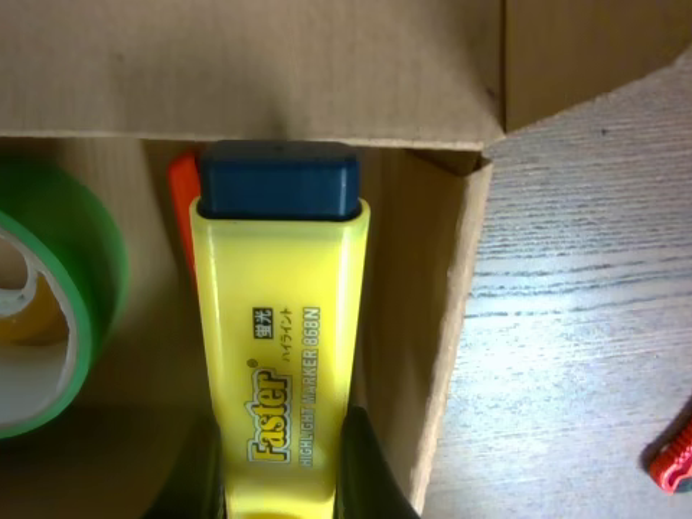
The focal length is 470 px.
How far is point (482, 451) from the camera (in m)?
0.241
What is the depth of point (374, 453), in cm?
7.2
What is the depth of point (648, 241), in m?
0.201
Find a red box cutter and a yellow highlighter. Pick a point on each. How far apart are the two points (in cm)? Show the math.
Red box cutter: at (685, 467), depth: about 24.2 cm
Yellow highlighter: at (278, 209), depth: about 6.7 cm
Offset in the image plane: about 24.1 cm
Depth offset = 24.2 - 6.7 = 17.5 cm
Straight-line distance = sqrt(offset in the image plane^2 + depth offset^2) = sqrt(24.1^2 + 17.5^2) = 29.8 cm
